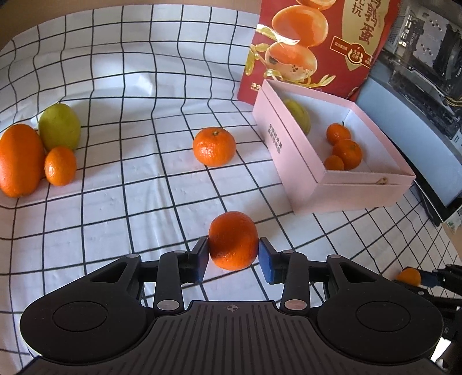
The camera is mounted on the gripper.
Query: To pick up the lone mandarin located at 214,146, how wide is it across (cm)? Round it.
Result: 5 centimeters
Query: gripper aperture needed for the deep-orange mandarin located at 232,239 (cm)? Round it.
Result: 3 centimeters
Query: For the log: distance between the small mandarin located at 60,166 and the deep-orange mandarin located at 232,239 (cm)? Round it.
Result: 18 centimeters
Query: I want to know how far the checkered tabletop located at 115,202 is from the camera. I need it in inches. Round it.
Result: 7 inches
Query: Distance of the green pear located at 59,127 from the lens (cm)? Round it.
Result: 18 centimeters
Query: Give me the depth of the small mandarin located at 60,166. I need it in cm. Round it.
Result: 16 centimeters
